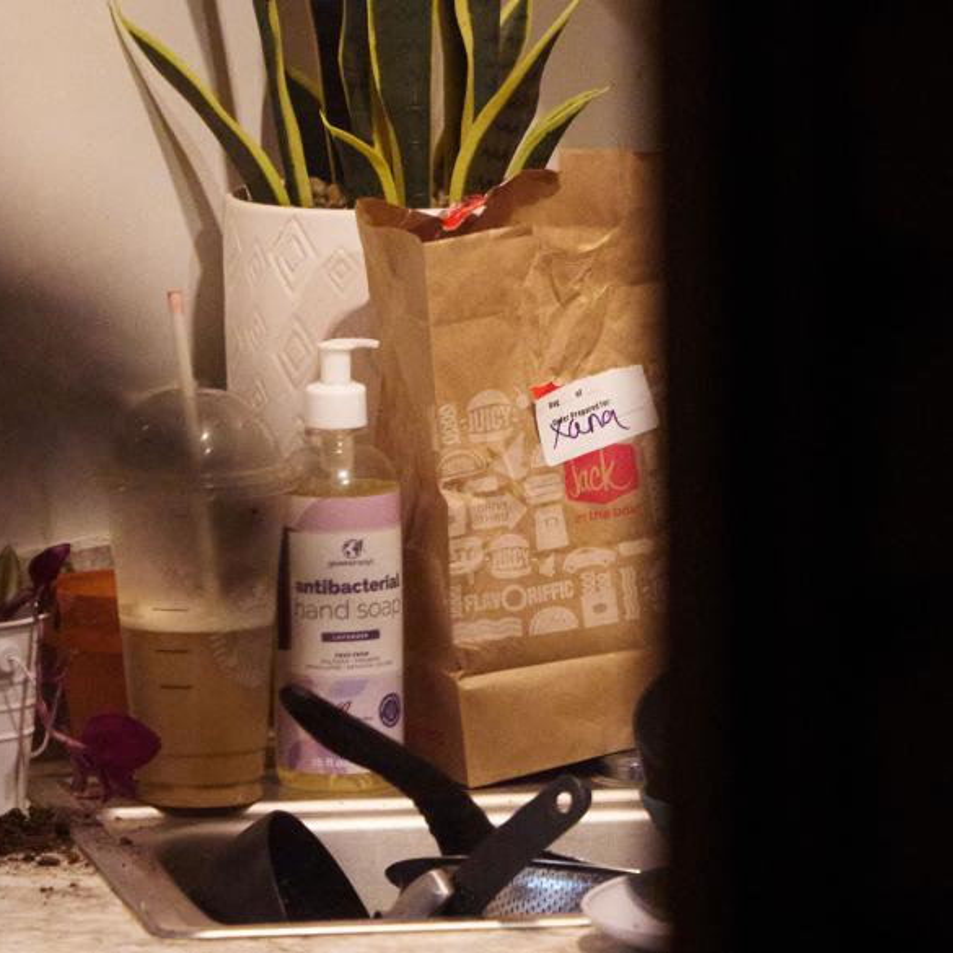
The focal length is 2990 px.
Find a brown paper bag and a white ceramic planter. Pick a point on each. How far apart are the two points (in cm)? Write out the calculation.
Brown paper bag: at (484, 469), depth: about 135.8 cm
White ceramic planter: at (289, 305), depth: about 144.3 cm
Gap in the image plane: about 11.8 cm
Depth gap = 144.3 - 135.8 = 8.5 cm
Total distance = sqrt(gap in the image plane^2 + depth gap^2) = sqrt(11.8^2 + 8.5^2) = 14.5 cm
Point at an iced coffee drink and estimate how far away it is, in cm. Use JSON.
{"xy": [199, 592], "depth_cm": 134.9}
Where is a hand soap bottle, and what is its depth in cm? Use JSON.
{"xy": [341, 579], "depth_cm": 135.8}
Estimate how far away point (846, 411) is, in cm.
59.6
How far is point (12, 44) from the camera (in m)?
1.443
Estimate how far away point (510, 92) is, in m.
1.431
